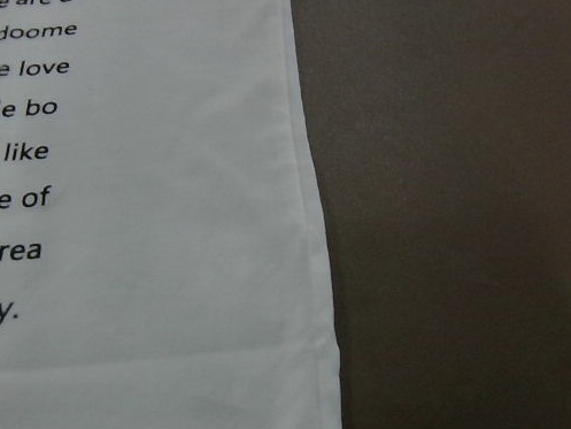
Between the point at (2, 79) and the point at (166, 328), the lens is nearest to the point at (166, 328).
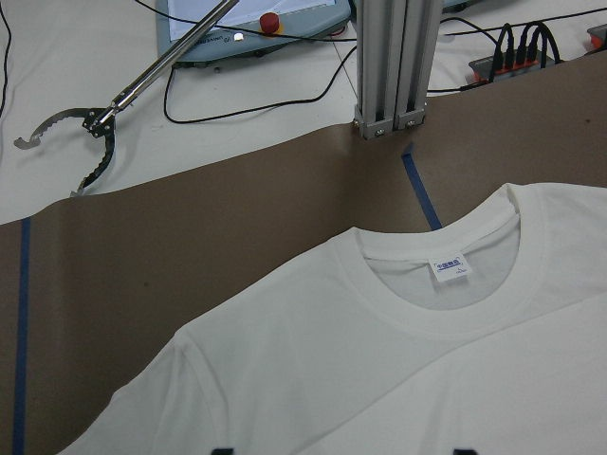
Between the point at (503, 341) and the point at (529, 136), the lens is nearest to the point at (503, 341).
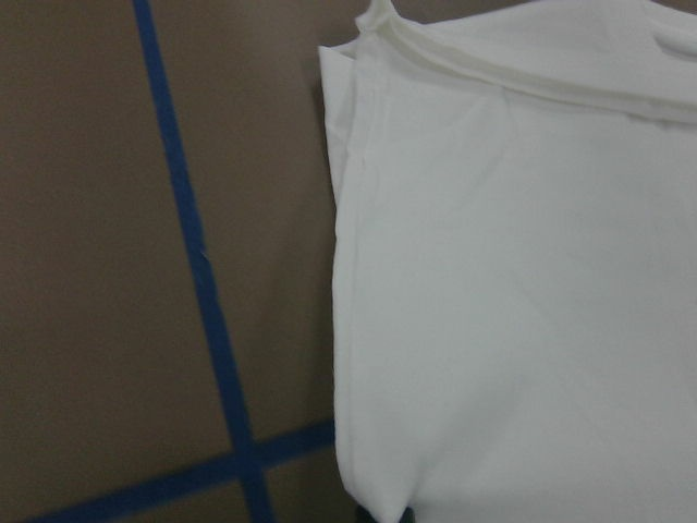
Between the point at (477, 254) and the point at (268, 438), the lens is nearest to the point at (268, 438).
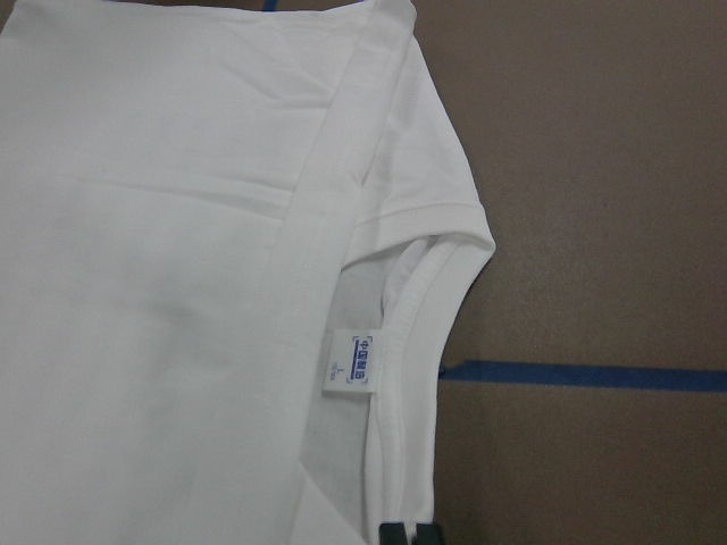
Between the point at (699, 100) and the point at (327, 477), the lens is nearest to the point at (327, 477).
